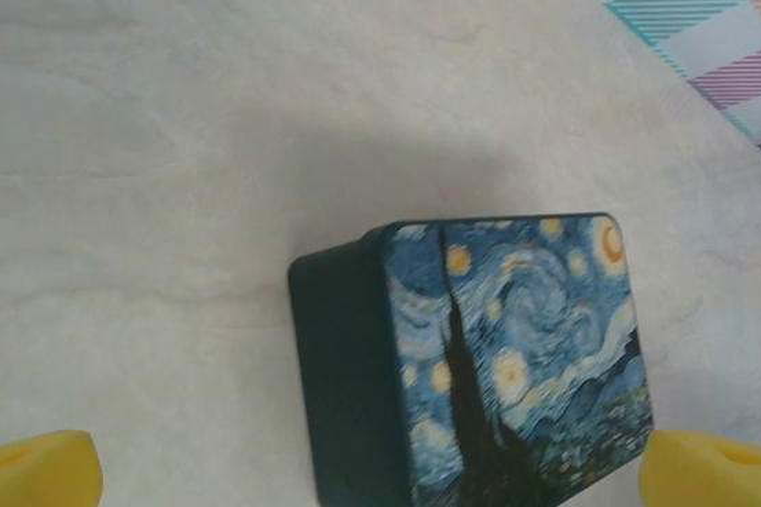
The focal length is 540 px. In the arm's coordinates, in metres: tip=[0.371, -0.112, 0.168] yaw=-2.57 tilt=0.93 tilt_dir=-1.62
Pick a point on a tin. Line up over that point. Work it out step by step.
Tin: at (509, 378)
Going straight down, the gripper lands at: (130, 424)
Gap right in the picture ≈ 0.129 m
Gap up in the picture ≈ 0.018 m
Picture right, in the arm's axes = (cos(yaw), sin(yaw)) = (cos(-2.57), sin(-2.57)) = (-0.841, -0.541)
Picture up, in the arm's axes = (-sin(yaw), cos(yaw)) = (0.541, -0.841)
Move = gap right × picture right + gap up × picture up = 0.129 × (-0.841, -0.541) + 0.018 × (0.541, -0.841) = (-0.099, -0.085) m
New position = tip + move = (0.371, -0.112) + (-0.099, -0.085) = (0.272, -0.197) m
Length of the move = √((-0.099)² + (-0.085)²) = 0.130 m
Lined up to begin with (within 0.02 m)? 0.130 ≥ 0.02, so no
